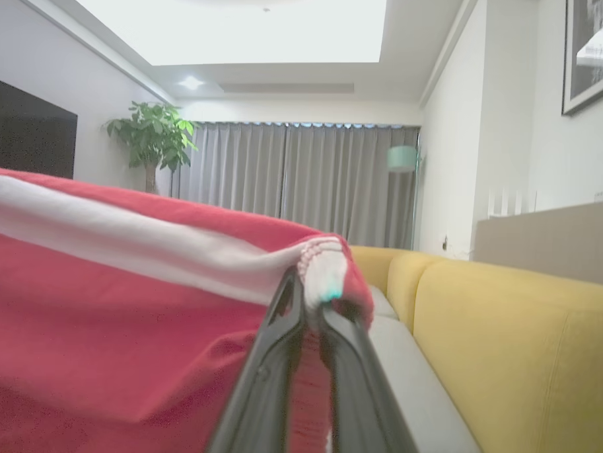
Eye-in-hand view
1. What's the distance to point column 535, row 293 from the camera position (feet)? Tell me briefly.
Looks like 2.0 ft.
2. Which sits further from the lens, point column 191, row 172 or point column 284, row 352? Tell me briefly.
Looks like point column 191, row 172.
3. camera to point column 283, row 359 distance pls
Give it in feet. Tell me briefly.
Roughly 0.2 ft from the viewpoint.
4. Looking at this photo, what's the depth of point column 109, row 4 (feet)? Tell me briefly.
8.3 ft.
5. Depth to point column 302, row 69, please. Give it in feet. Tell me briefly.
Around 10.9 ft.
